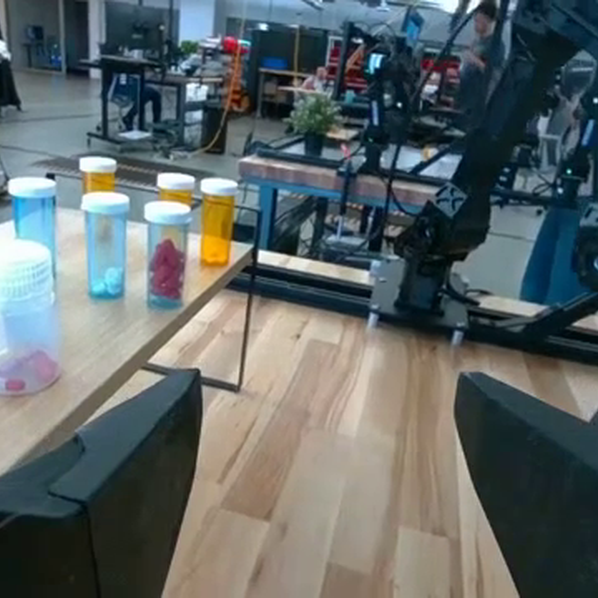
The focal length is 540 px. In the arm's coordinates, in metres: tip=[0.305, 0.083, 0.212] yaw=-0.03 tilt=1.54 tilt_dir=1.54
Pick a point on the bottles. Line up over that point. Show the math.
Bottles: at (14, 316)
Where the gripper would land: below the image
Error right in the image ≈ -0.125 m
Error up in the image ≈ 0.117 m
Image right, in the arm's axes = (cos(yaw), sin(yaw)) = (cos(-0.03), sin(-0.03)) = (1.000, -0.030)
Image up, in the arm's axes = (-sin(yaw), cos(yaw)) = (0.030, 1.000)
Move = error right × image right + error up × image up = -0.125 × (1.000, -0.030) + 0.117 × (0.030, 1.000) = (-0.121, 0.121) m
New position = tip + move = (0.305, 0.083) + (-0.121, 0.121) = (0.184, 0.204) m
Distance to move = √((-0.121)² + 0.121²) = 0.171 m
Lined up before moving (within 0.02 m)? 0.171 ≥ 0.02, so no
